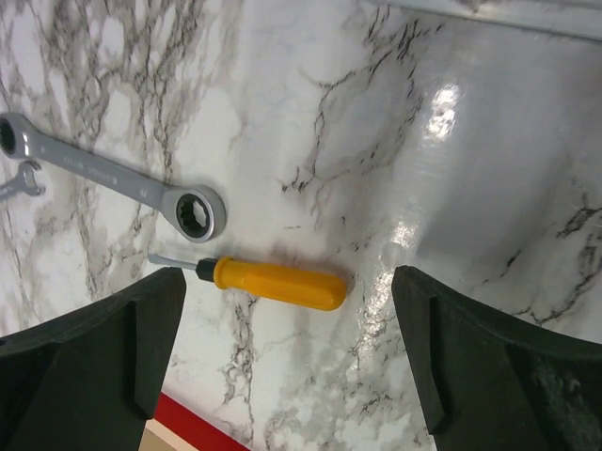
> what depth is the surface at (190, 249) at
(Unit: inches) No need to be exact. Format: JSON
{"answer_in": 9}
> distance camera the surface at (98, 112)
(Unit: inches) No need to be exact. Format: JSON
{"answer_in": 10}
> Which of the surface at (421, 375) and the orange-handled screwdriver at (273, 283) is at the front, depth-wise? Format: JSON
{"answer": "surface at (421, 375)"}
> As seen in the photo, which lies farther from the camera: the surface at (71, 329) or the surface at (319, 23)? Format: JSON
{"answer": "surface at (319, 23)"}
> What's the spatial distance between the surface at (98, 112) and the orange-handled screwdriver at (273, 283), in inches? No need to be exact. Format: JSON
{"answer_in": 7}
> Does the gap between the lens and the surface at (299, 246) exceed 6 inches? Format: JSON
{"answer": true}
